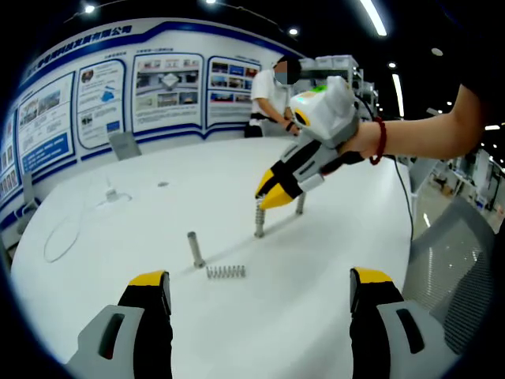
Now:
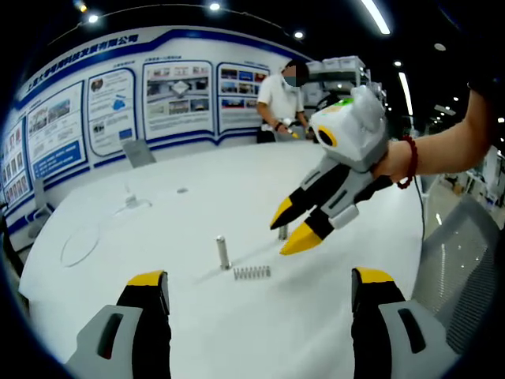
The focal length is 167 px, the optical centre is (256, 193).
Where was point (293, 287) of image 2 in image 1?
[270, 289]
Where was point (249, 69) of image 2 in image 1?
[240, 64]
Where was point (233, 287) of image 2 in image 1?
[208, 287]
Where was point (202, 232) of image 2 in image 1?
[178, 227]
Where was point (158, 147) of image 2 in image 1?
[145, 140]
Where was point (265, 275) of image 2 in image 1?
[240, 276]
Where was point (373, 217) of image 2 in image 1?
[358, 213]
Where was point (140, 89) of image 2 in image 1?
[129, 81]
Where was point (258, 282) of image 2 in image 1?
[233, 282]
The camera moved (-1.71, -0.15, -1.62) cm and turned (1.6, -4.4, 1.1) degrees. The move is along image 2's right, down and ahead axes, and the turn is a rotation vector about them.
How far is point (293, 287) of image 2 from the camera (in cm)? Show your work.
Same point in image 1: (270, 289)
Lens distortion: too large to triangulate
Estimated depth ≈ 20.0 cm
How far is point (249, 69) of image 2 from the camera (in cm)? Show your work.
Same point in image 1: (240, 64)
Lens distortion: too large to triangulate
Estimated depth ≈ 212.7 cm
